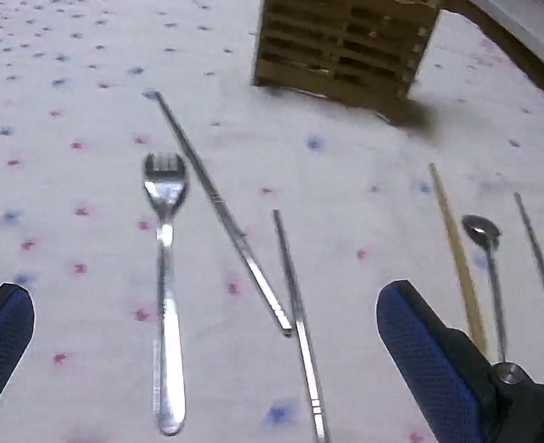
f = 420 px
point x=217, y=155 camera depth: 0.302 meters
point x=105, y=107 camera depth: 0.312 meters
point x=422, y=89 camera depth: 0.438 meters
point x=93, y=334 camera depth: 0.196 meters
point x=78, y=332 camera depth: 0.194 meters
point x=397, y=102 camera depth: 0.366 meters
camera-to-point x=440, y=355 distance: 0.084 meters
